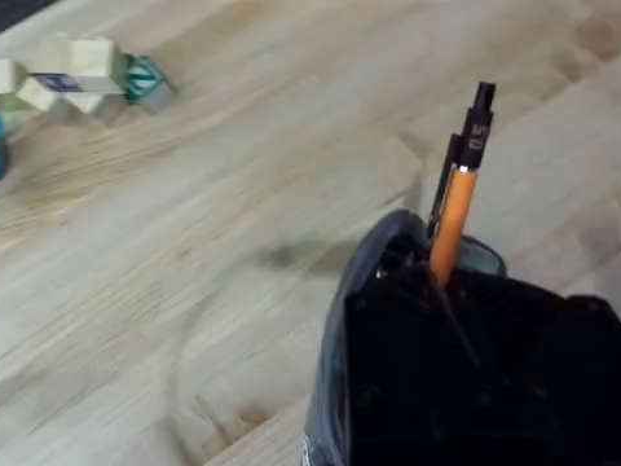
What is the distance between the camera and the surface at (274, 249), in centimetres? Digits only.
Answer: 38.2
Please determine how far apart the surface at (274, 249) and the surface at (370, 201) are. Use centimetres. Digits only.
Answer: 8.7
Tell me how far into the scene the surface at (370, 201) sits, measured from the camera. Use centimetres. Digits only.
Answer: 38.5
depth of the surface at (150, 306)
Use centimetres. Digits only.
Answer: 38.0
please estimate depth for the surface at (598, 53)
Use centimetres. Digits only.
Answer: 39.6
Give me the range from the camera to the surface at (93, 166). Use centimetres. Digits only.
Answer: 40.4
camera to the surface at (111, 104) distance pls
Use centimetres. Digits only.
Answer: 39.5
